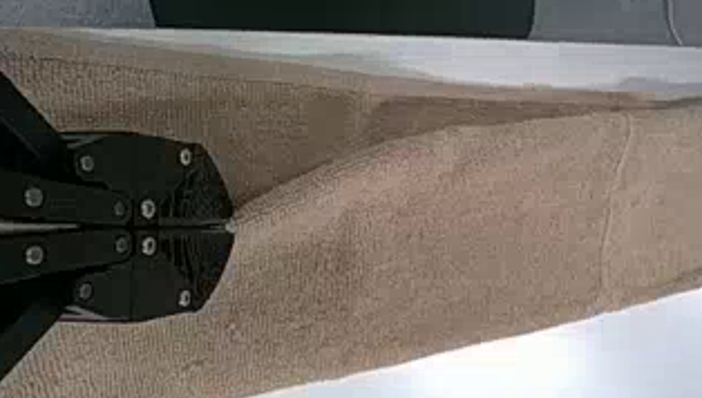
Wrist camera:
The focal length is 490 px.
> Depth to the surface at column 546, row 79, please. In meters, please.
0.294 m
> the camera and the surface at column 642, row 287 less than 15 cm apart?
no
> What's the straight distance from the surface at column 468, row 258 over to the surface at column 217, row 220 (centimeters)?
15.7 cm
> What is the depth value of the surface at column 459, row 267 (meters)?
0.293 m
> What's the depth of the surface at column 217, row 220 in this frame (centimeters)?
20.7 cm
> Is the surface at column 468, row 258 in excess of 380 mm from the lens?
no
